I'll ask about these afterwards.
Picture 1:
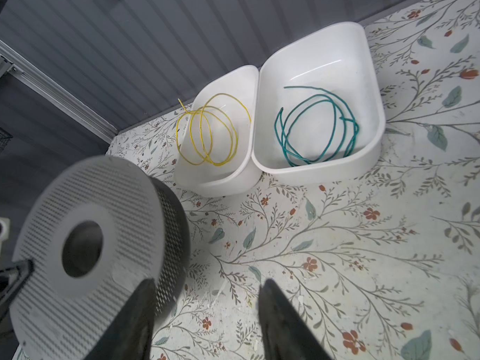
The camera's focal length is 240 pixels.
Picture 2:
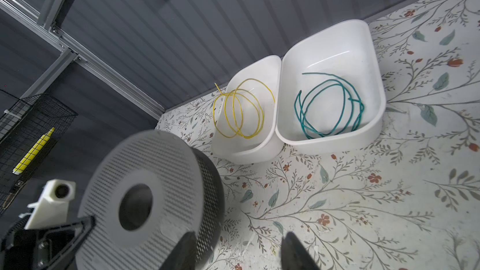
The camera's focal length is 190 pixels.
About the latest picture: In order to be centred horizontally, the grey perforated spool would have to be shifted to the right.
